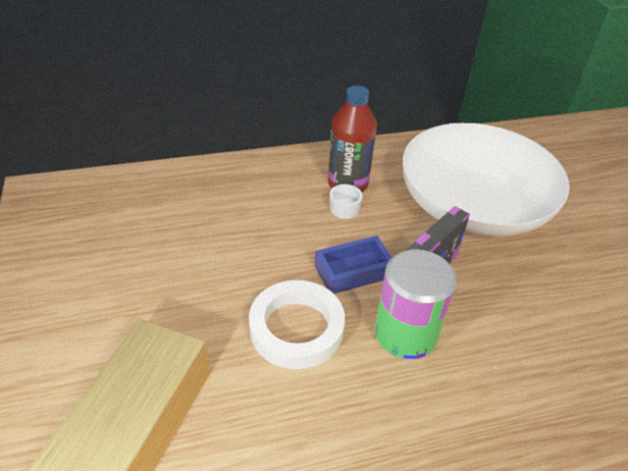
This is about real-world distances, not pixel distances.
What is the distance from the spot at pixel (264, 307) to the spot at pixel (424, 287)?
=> 19.1 cm
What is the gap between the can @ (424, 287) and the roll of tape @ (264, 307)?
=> 3.7 cm
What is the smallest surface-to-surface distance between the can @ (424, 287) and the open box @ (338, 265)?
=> 4.8 cm
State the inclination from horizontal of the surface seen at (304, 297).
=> 89 deg
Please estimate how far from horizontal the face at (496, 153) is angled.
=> 44 deg
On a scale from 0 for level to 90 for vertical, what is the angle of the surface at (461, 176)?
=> 0 deg
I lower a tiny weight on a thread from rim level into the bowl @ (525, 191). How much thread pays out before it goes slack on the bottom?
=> 5.6 cm
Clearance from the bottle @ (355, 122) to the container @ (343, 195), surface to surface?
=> 0.8 cm
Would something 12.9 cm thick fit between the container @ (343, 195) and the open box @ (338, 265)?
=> nope
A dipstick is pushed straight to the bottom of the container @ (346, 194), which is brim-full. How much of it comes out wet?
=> 2.3 cm
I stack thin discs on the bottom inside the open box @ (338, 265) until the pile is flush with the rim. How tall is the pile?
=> 2.1 cm
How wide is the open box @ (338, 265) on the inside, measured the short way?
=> 3.9 cm
